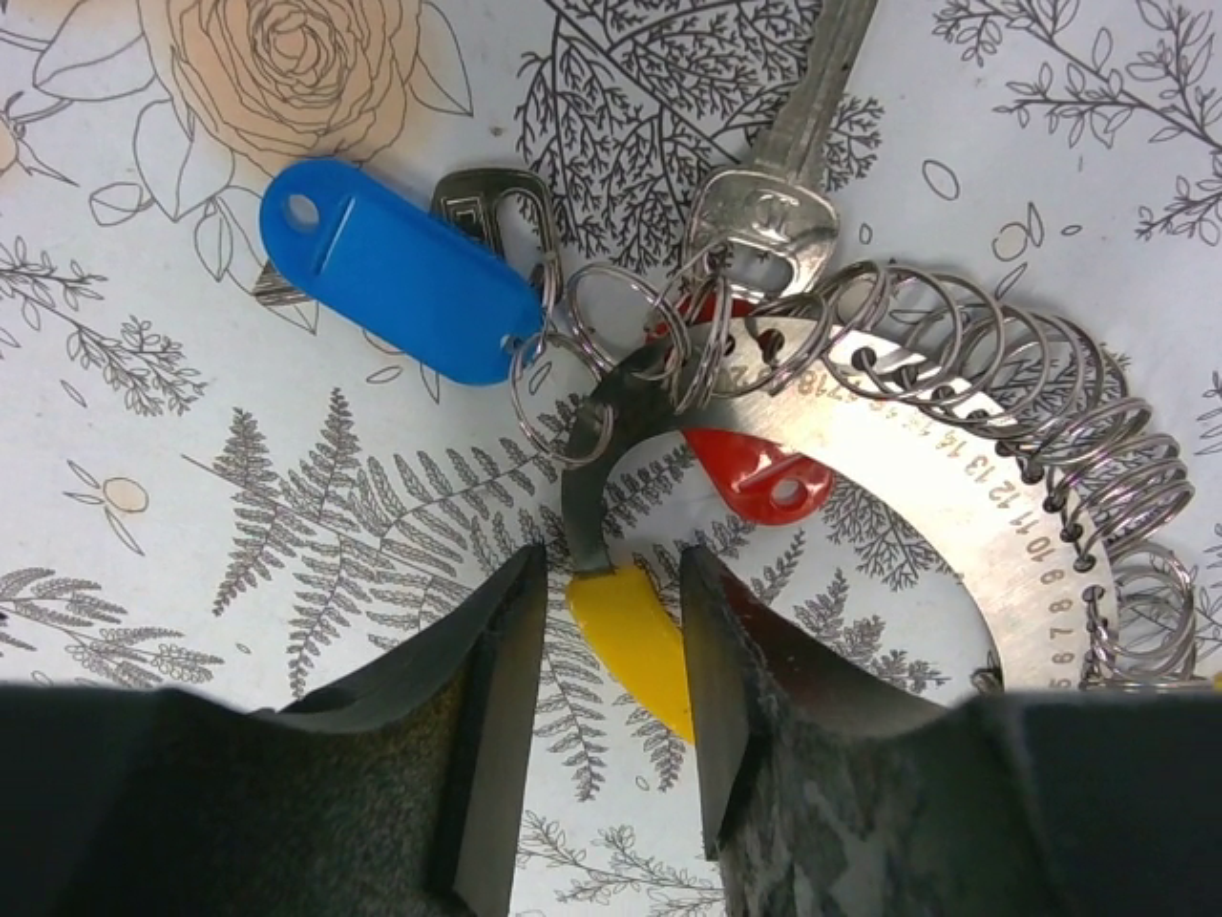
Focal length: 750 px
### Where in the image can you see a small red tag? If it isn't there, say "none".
(x=760, y=474)

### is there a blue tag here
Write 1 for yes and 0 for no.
1

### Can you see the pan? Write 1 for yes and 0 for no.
0

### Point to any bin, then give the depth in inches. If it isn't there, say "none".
none

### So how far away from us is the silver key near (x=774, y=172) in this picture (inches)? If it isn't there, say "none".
4.7 inches

